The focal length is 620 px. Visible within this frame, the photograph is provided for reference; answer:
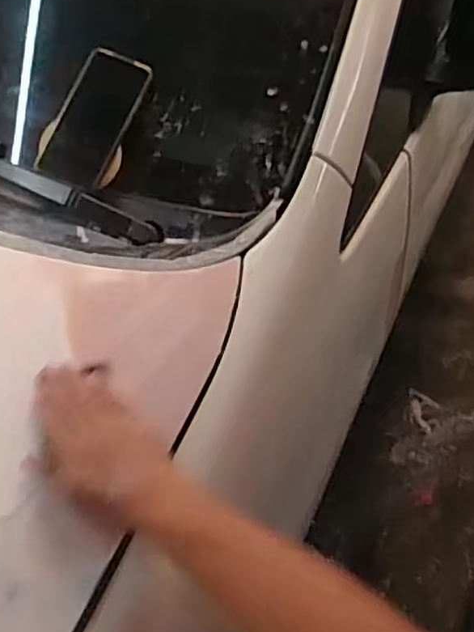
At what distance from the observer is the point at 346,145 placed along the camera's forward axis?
779 mm

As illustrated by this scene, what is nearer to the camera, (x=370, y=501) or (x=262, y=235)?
(x=262, y=235)

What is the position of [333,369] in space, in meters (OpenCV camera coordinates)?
(0.128, 0.072, 0.829)

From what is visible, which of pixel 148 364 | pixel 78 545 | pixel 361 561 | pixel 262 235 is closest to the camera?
pixel 78 545

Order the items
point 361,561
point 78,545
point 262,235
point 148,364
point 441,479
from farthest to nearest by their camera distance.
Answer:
point 441,479
point 361,561
point 262,235
point 148,364
point 78,545

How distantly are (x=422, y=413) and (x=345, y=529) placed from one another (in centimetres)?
50.3

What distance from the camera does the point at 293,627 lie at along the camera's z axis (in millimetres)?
432

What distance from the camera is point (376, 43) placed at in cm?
79.5

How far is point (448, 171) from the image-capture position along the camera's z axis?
1.408 m

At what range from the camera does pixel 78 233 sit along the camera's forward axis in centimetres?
71.8

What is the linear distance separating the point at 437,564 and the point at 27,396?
156.3 cm

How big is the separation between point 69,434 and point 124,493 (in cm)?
7.5

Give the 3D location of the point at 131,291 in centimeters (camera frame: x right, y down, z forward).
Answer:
(-11.3, -2.5, 66.8)

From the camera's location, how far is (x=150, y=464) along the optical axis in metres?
0.559

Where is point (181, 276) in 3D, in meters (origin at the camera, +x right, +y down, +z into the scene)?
(-0.061, -0.042, 0.683)

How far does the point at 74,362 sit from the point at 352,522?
136.0 centimetres

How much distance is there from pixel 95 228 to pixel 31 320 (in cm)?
14.2

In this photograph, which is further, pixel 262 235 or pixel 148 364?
pixel 262 235

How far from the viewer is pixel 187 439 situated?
61.5 cm

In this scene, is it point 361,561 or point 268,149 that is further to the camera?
point 361,561

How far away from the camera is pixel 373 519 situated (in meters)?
1.741

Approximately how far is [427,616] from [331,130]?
1422mm

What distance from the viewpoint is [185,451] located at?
609 millimetres
